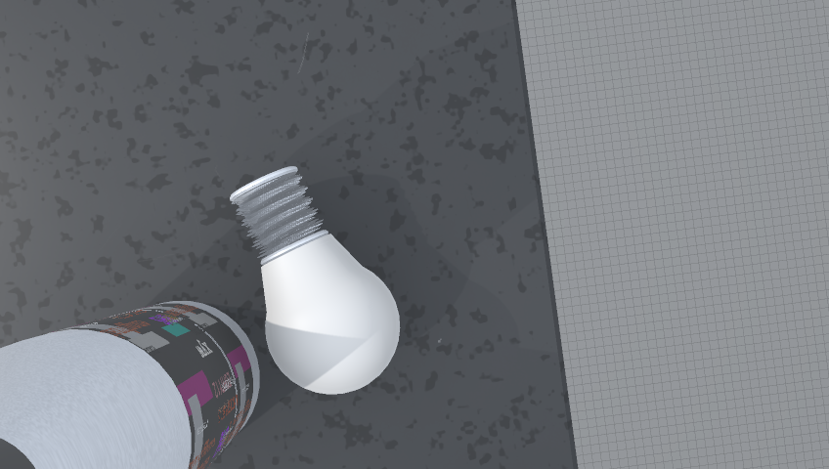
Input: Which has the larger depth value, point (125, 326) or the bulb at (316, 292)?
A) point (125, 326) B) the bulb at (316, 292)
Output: B) the bulb at (316, 292)
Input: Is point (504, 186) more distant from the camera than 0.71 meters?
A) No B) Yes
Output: A) No
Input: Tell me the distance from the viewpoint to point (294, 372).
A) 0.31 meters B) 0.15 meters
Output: A) 0.31 meters
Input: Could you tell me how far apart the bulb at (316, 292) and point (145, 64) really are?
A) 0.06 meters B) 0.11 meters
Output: B) 0.11 meters
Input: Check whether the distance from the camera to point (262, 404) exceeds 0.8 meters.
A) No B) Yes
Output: A) No
